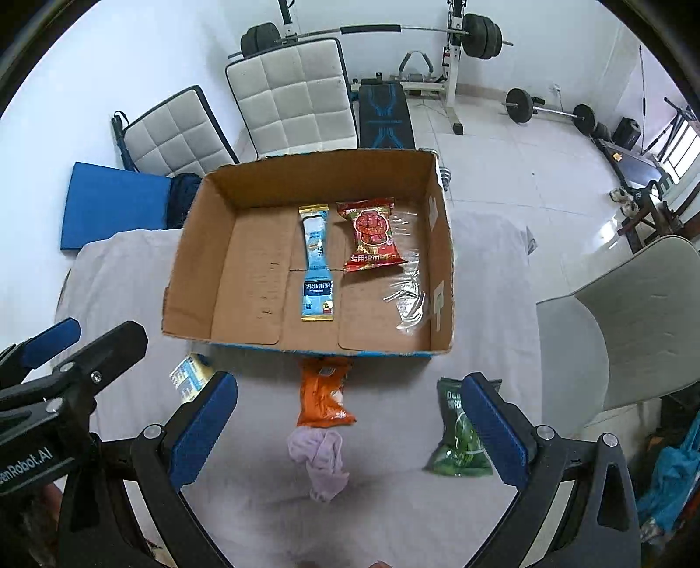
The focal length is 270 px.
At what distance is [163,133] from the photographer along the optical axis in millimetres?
663

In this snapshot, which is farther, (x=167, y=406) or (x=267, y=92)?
(x=267, y=92)

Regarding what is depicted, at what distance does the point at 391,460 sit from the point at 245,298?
0.990ft

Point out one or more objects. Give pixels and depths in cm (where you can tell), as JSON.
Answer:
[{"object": "red packet", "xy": [372, 234], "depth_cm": 34.9}, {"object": "long blue packet", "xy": [316, 267], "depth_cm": 36.2}, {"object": "pale chair", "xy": [621, 323]}, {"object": "green packet", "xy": [457, 437], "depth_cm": 26.8}, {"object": "orange packet", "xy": [324, 396], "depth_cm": 30.5}, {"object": "yellow-blue packet", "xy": [190, 378], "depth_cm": 31.7}]

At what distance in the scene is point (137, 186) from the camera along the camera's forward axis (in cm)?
66.5

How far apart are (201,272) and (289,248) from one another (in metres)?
0.137

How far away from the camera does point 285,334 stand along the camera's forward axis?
0.355 metres

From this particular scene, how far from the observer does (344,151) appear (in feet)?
1.009

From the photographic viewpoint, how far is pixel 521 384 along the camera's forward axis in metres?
0.298

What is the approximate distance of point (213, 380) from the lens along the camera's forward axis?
0.093 m

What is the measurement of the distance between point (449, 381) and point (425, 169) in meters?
0.280

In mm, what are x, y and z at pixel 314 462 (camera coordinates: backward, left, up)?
(-274, 40, -195)

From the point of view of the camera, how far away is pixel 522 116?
1.296 metres

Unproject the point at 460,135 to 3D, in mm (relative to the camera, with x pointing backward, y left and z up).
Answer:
(-1367, -701, 1016)

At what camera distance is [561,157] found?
125.1 cm

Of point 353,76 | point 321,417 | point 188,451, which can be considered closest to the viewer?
point 188,451

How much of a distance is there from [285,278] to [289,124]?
0.746 m

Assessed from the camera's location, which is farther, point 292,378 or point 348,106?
point 348,106
